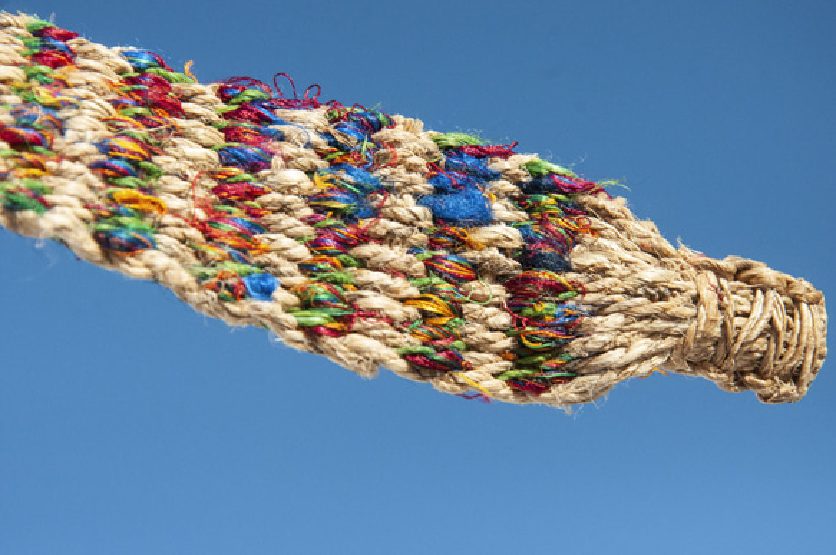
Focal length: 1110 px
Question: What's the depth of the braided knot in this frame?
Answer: roughly 26.7 centimetres

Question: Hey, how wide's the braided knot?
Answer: roughly 3.1 centimetres

